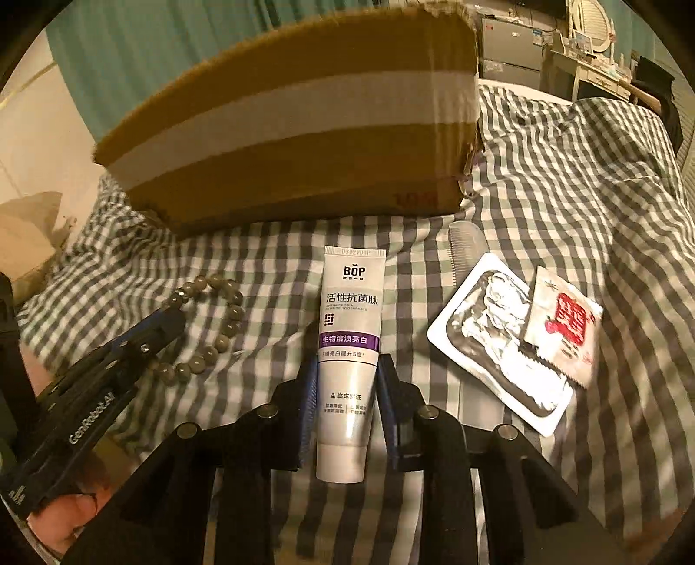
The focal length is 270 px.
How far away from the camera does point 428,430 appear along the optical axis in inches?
2.67

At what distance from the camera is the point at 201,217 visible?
0.611ft

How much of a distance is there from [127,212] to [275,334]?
1.128 feet

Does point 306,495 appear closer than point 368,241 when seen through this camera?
Yes

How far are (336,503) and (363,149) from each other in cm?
18.7

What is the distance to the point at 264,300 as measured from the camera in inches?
7.09

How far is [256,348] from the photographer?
0.532 ft

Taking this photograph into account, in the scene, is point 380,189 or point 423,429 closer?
point 423,429

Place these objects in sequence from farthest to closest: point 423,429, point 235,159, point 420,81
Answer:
point 235,159 > point 420,81 > point 423,429

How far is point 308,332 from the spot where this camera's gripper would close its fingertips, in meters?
0.040

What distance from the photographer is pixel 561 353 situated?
109mm

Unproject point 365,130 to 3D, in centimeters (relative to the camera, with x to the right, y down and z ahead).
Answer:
(0.9, -8.4, 12.2)

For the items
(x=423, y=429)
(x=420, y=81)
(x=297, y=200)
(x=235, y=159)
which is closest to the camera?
(x=423, y=429)

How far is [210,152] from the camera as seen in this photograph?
0.132 metres

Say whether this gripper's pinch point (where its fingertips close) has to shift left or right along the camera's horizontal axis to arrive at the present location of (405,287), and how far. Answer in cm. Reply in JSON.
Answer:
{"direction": "right", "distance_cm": 3.5}

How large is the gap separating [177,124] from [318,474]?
200 millimetres

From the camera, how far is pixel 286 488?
4.37 inches

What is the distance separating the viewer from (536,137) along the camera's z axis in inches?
8.01

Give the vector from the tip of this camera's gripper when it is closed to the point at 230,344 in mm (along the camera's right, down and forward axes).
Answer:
(-82, 0, 41)

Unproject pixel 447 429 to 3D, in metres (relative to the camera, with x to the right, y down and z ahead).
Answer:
(0.029, 0.039, 0.066)

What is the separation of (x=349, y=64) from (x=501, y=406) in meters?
0.183

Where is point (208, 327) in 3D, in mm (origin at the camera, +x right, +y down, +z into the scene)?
(-104, 27, 180)

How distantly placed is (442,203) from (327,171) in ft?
0.266

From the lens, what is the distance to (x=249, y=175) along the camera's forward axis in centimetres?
15.0

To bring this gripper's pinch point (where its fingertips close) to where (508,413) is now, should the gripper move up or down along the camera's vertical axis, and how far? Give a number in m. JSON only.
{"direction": "down", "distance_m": 0.027}

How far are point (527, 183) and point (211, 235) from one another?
0.279 m

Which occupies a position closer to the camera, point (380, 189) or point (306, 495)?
point (306, 495)
